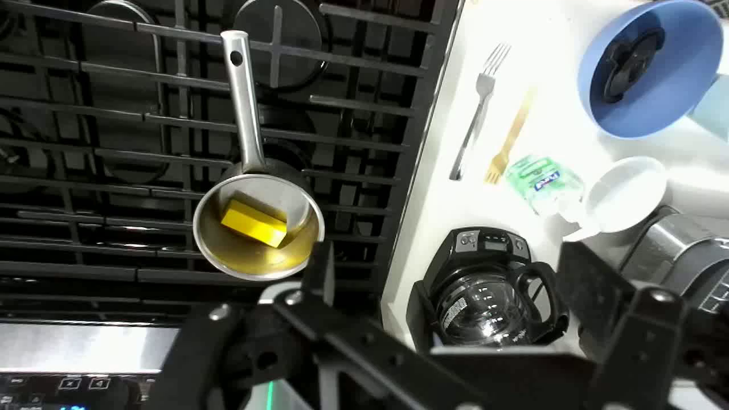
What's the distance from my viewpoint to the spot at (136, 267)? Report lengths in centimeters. Roughly 62.1 cm.
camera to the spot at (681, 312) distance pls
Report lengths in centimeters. 10.7 cm or so.
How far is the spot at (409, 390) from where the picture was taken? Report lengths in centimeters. Somewhere near 7.4 cm.
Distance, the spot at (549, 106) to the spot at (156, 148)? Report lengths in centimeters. About 54.3 cm.
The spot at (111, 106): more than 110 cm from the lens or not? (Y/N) N
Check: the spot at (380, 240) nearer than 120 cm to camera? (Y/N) Y
